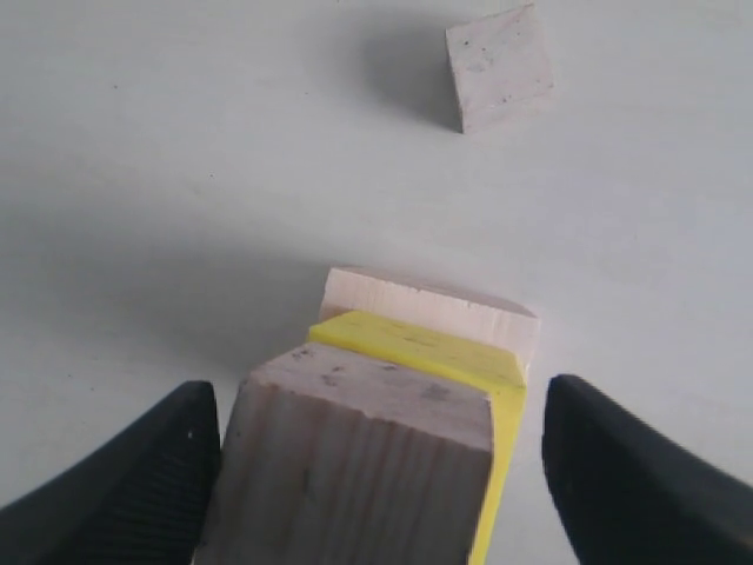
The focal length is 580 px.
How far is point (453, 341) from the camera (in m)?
0.194
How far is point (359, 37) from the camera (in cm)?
29.9
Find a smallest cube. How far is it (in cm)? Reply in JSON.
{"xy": [500, 65], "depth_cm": 24.8}
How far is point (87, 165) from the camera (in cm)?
32.7
